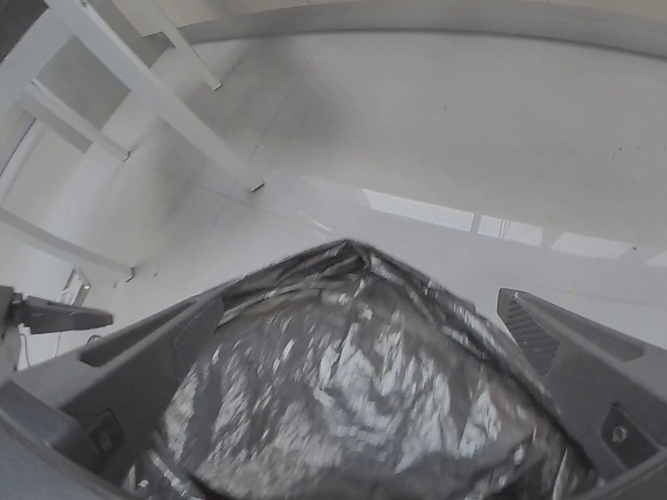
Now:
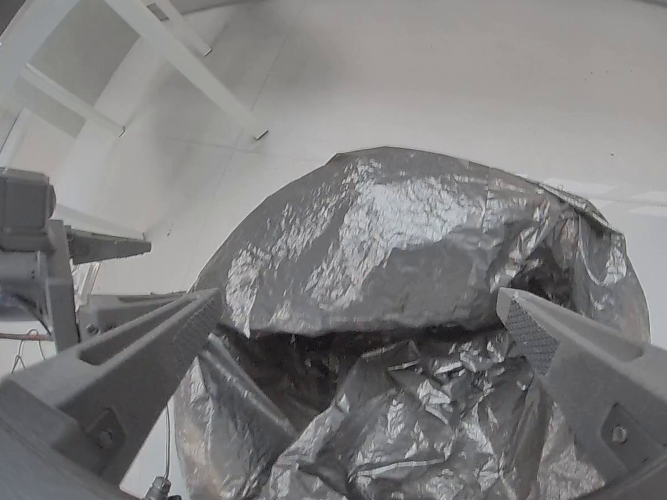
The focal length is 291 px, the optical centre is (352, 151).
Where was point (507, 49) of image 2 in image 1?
[528, 115]
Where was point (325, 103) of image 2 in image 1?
[326, 161]
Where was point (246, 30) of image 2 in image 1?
[257, 68]
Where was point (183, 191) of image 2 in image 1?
[174, 234]
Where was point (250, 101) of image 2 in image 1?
[250, 147]
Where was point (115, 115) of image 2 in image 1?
[123, 138]
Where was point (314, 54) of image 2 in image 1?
[321, 103]
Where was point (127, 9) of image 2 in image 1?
[113, 58]
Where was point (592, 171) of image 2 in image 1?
[610, 266]
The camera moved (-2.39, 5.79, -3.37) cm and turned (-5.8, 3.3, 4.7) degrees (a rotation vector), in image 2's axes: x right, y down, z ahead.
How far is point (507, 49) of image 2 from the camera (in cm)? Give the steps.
In image 1: (528, 115)
Lens distortion: too large to triangulate
Depth ≈ 45.3 cm
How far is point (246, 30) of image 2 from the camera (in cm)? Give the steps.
In image 1: (257, 68)
Lens distortion: too large to triangulate
Depth ≈ 70.6 cm
